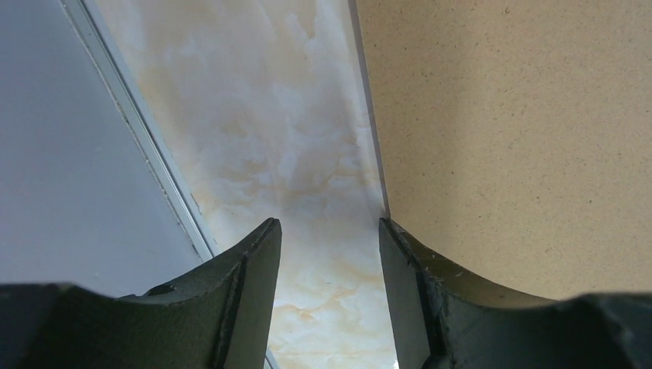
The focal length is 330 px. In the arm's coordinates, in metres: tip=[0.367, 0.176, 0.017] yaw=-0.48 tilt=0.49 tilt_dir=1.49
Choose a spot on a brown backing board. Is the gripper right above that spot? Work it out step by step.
Brown backing board: pixel (510, 81)
Where the gripper would land: (333, 222)
Error right in the image: about 0.062 m
Error up in the image: about 0.065 m
Image right, in the arm's axes = (cos(yaw), sin(yaw)) = (cos(-0.48), sin(-0.48)) = (0.887, -0.462)
Image up, in the arm's axes = (-sin(yaw), cos(yaw)) = (0.462, 0.887)
Move = error right * image right + error up * image up = 0.062 * (0.887, -0.462) + 0.065 * (0.462, 0.887) = (0.085, 0.029) m
Goal = tip + move = (0.367, 0.176) + (0.085, 0.029) = (0.452, 0.205) m
Length of the move = sqrt(0.085^2 + 0.029^2) = 0.090 m
Lined up (within 0.02 m)? 0.090 >= 0.02, so no
